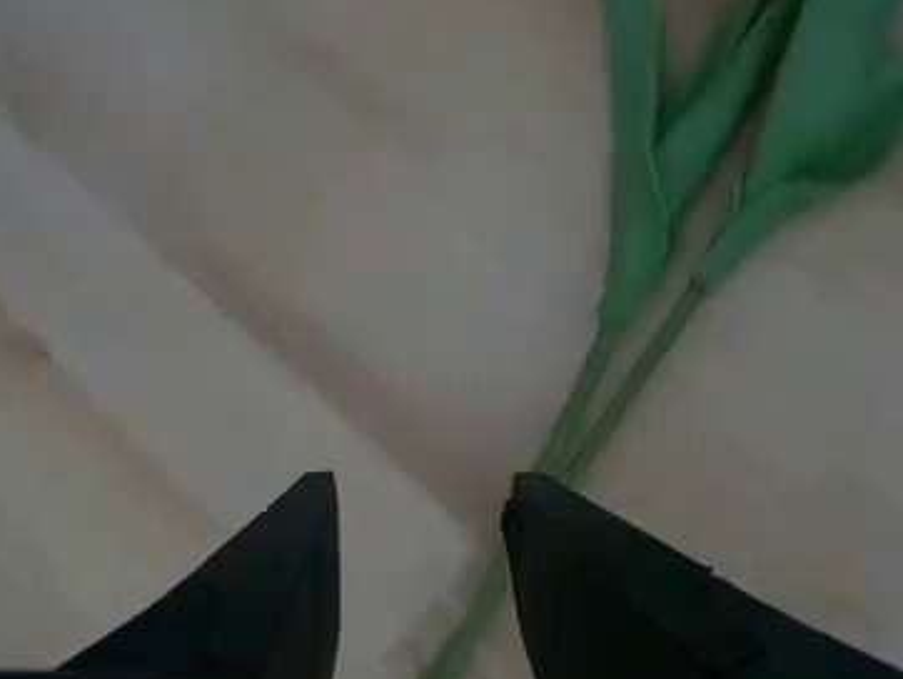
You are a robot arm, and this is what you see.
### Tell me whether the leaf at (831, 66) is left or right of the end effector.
Right.

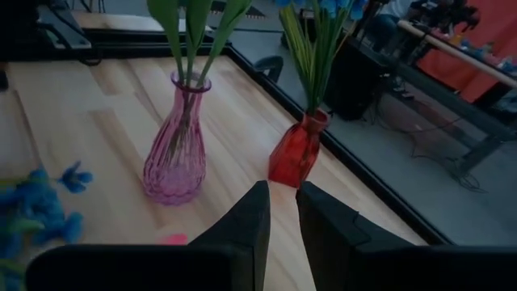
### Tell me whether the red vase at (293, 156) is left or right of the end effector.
Right.

